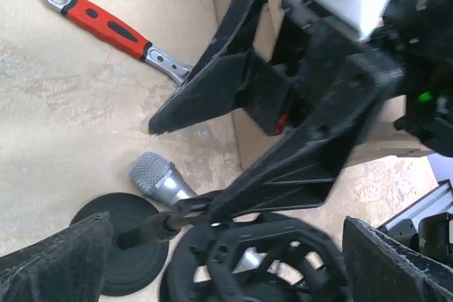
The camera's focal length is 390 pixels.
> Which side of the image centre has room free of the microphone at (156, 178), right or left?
right
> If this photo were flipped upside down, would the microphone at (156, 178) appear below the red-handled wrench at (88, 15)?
no
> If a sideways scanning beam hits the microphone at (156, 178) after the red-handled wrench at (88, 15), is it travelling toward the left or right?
right
